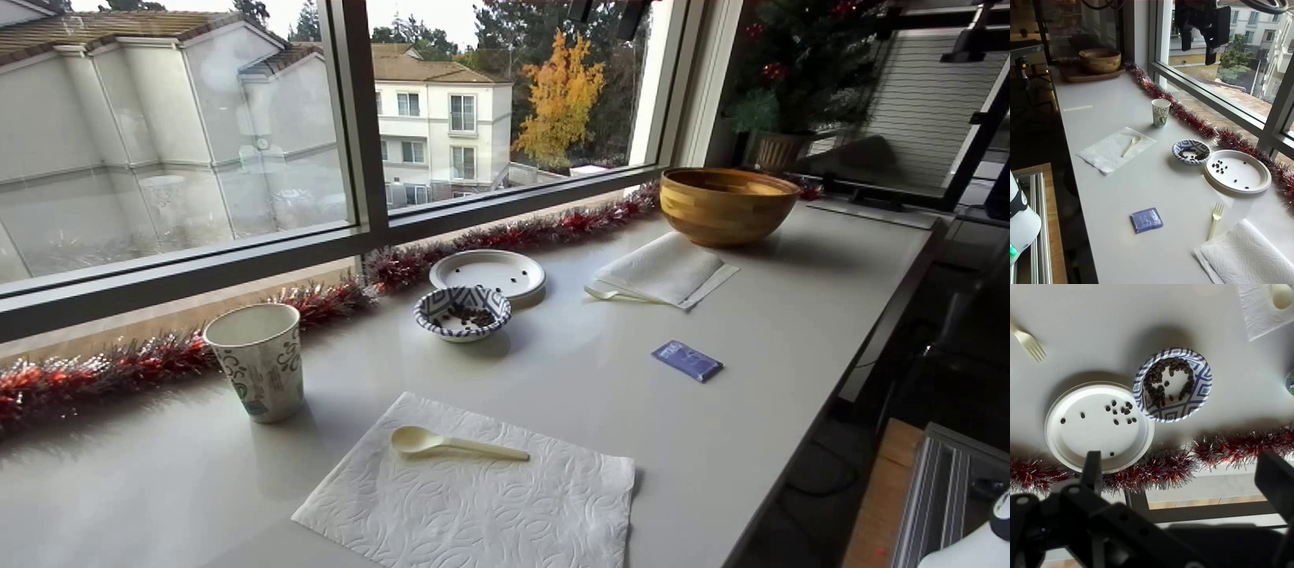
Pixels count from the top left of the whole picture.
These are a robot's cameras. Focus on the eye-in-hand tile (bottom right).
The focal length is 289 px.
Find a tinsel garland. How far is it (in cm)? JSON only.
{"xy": [1237, 447], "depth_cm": 64.9}
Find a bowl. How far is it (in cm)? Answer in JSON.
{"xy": [1202, 380], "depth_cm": 55.5}
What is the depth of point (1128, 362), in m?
0.543
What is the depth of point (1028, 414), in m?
0.580
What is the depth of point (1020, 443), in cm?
61.6
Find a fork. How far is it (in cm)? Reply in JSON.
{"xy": [1024, 337], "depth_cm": 49.1}
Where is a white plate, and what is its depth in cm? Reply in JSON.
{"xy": [1088, 436], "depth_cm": 61.6}
